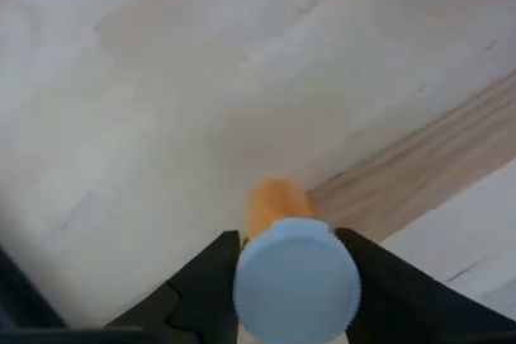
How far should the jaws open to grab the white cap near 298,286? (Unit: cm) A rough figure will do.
3 centimeters

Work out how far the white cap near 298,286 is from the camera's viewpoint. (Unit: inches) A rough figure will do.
3 inches

